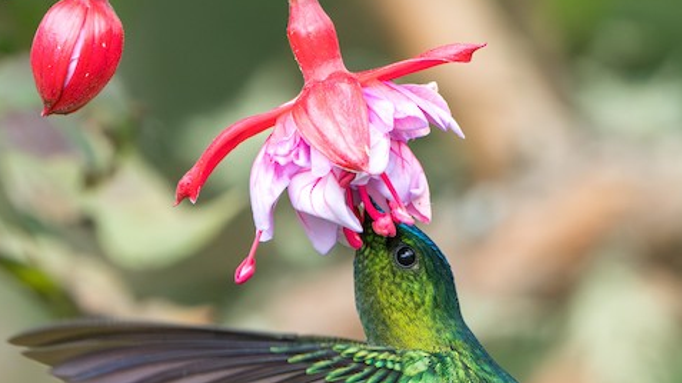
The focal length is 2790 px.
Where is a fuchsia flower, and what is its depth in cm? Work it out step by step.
Location: (335, 136)
Edge pixels: (242, 280), (369, 70)
Span in pixels = √((369 − 242)² + (280 − 70)²) = 245 px
Physical span ≈ 3.6 cm
Depth = focal length × physical span ÷ span in pixels = 2790 × 3.6 ÷ 245 = 41.0 cm
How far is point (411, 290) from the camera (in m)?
0.47
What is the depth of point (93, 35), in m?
0.41
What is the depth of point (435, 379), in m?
0.47
